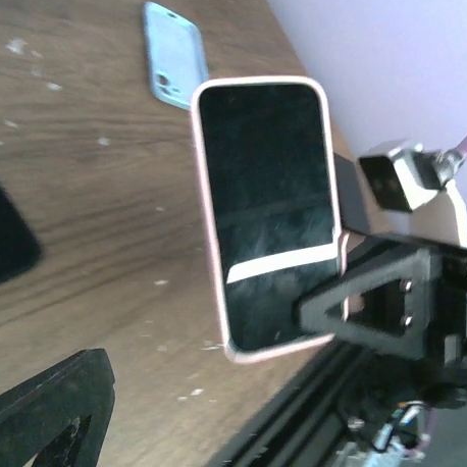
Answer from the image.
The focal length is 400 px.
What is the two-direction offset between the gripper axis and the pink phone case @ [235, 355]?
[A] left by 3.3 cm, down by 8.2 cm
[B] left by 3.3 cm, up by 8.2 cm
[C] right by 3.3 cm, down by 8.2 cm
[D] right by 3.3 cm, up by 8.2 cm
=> [A] left by 3.3 cm, down by 8.2 cm
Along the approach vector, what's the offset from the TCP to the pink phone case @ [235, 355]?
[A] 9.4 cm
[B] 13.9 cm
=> [A] 9.4 cm
